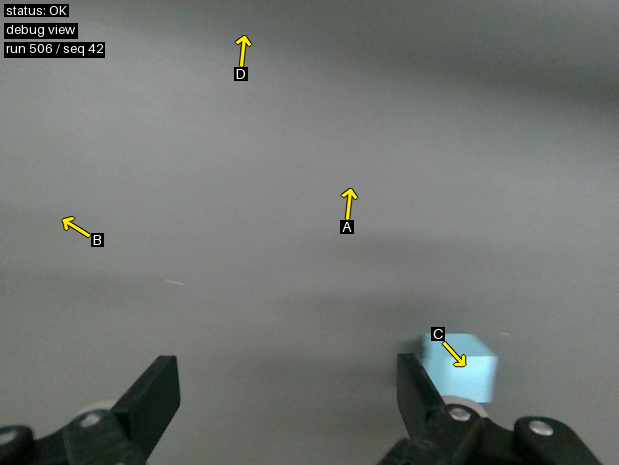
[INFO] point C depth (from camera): 445 mm
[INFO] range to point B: 422 mm
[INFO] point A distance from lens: 443 mm
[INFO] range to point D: 400 mm
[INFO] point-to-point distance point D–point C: 447 mm
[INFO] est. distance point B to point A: 329 mm
